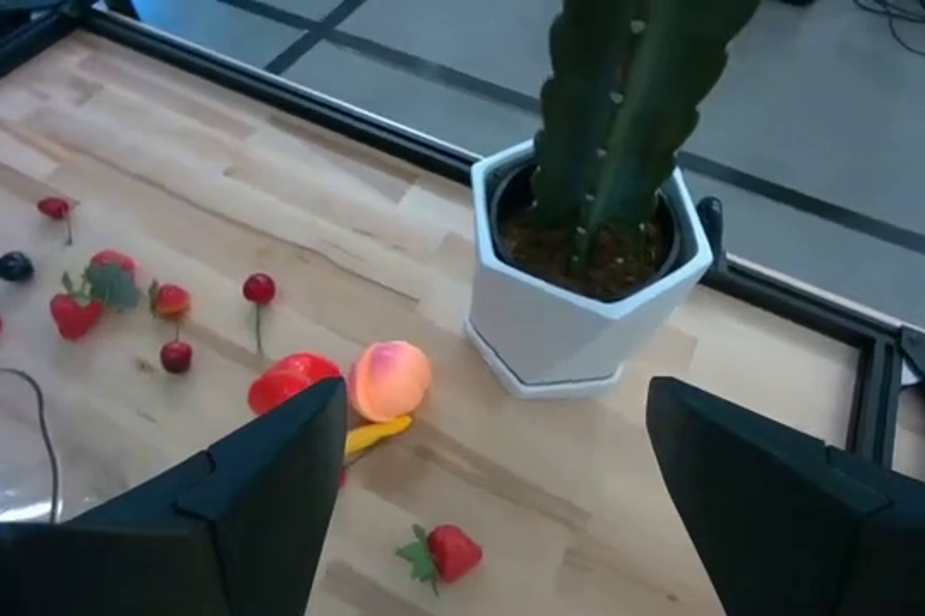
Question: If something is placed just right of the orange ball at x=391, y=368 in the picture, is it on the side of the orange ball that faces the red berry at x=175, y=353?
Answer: No

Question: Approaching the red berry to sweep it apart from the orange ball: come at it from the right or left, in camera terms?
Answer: Right

